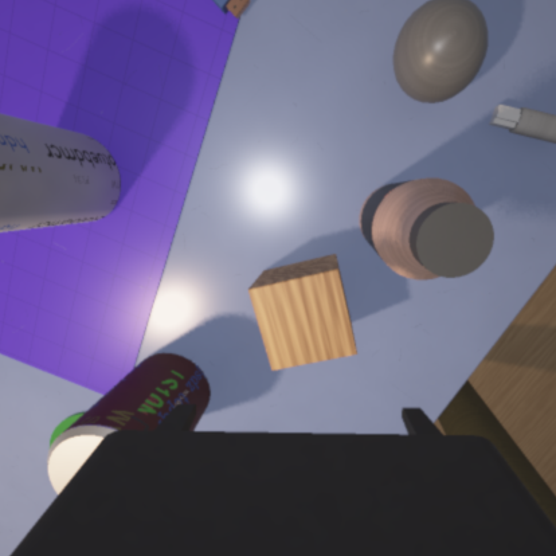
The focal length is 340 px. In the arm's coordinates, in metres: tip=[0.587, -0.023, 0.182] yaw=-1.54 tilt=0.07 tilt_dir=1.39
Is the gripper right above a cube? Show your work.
Cube: pixel (302, 313)
Spot straight below the gripper: (310, 323)
Gap right in the picture: about -0.005 m
Gap up in the picture: about 0.007 m
Picture right, in the arm's axes = (cos(yaw), sin(yaw)) = (cos(-1.54), sin(-1.54)) = (0.031, -1.000)
Picture up, in the arm's axes = (-sin(yaw), cos(yaw)) = (1.000, 0.031)
Move = gap right * picture right + gap up * picture up = -0.005 * (0.031, -1.000) + 0.007 * (1.000, 0.031) = (0.007, 0.005) m
Goal = tip + move = (0.587, -0.023) + (0.007, 0.005) = (0.594, -0.018) m
Length of the move = sqrt(0.007^2 + 0.005^2) = 0.009 m
Lined up (within 0.02 m)? 0.009 < 0.02, so yes
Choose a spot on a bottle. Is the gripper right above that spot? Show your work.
Bottle: pixel (433, 234)
Spot straight below the gripper: (310, 323)
Gap right in the picture: about 0.051 m
Gap up in the picture: about 0.068 m
Picture right, in the arm's axes = (cos(yaw), sin(yaw)) = (cos(-1.54), sin(-1.54)) = (0.031, -1.000)
Picture up, in the arm's axes = (-sin(yaw), cos(yaw)) = (1.000, 0.031)
Move = gap right * picture right + gap up * picture up = 0.051 * (0.031, -1.000) + 0.068 * (1.000, 0.031) = (0.070, -0.049) m
Goal = tip + move = (0.587, -0.023) + (0.070, -0.049) = (0.657, -0.072) m
Length of the move = sqrt(0.070^2 + (-0.049)^2) = 0.085 m
Lined up (within 0.02 m)? 0.085 >= 0.02, so no
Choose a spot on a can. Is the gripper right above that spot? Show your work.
Can: pixel (130, 410)
Spot straight below the gripper: (310, 323)
Gap right in the picture: about -0.117 m
Gap up in the picture: about -0.057 m
Picture right, in the arm's axes = (cos(yaw), sin(yaw)) = (cos(-1.54), sin(-1.54)) = (0.031, -1.000)
Picture up, in the arm's axes = (-sin(yaw), cos(yaw)) = (1.000, 0.031)
Move = gap right * picture right + gap up * picture up = -0.117 * (0.031, -1.000) + (-0.057) * (1.000, 0.031) = (-0.061, 0.115) m
Goal = tip + move = (0.587, -0.023) + (-0.061, 0.115) = (0.526, 0.092) m
Length of the move = sqrt((-0.061)^2 + 0.115^2) = 0.130 m
Lined up (within 0.02 m)? 0.130 >= 0.02, so no
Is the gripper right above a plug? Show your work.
Plug: pixel (533, 124)
Spot straight below the gripper: (310, 323)
Gap right in the picture: about 0.144 m
Gap up in the picture: about 0.131 m
Picture right, in the arm's axes = (cos(yaw), sin(yaw)) = (cos(-1.54), sin(-1.54)) = (0.031, -1.000)
Picture up, in the arm's axes = (-sin(yaw), cos(yaw)) = (1.000, 0.031)
Move = gap right * picture right + gap up * picture up = 0.144 * (0.031, -1.000) + 0.131 * (1.000, 0.031) = (0.135, -0.140) m
Goal = tip + move = (0.587, -0.023) + (0.135, -0.140) = (0.722, -0.163) m
Length of the move = sqrt(0.135^2 + (-0.140)^2) = 0.194 m
Lined up (within 0.02 m)? 0.194 >= 0.02, so no
